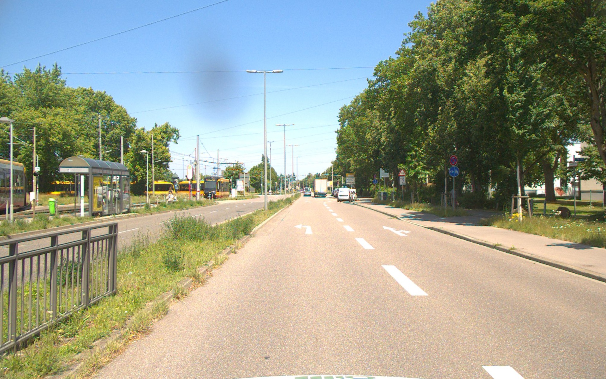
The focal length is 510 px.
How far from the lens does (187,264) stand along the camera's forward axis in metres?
9.45

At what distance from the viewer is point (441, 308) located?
22.1 feet

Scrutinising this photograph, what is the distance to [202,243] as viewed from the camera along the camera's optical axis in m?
13.2

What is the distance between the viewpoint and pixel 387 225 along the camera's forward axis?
22835 millimetres

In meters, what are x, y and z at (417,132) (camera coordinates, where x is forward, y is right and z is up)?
(40.97, 8.78, 4.10)

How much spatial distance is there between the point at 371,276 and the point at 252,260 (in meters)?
3.10

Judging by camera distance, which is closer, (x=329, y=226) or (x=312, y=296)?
(x=312, y=296)

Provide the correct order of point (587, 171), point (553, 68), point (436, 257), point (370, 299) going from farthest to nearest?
point (587, 171), point (553, 68), point (436, 257), point (370, 299)

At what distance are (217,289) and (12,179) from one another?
50.7 feet

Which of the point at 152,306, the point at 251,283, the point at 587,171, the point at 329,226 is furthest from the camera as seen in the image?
the point at 587,171

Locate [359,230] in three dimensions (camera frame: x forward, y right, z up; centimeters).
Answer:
(1986, 201, -163)

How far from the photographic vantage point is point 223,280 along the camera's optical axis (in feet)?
28.2

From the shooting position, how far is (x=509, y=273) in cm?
970

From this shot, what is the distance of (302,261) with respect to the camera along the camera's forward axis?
1108 cm

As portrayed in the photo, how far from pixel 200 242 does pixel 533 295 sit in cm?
840

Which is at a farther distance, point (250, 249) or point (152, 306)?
point (250, 249)

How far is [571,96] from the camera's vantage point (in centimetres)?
2770

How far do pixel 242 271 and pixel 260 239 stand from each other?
6207mm

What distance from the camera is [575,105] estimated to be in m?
27.7

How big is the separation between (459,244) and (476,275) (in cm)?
584

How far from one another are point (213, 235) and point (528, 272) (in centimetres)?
790

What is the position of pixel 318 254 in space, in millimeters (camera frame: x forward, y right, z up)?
(12221, 256, -1551)
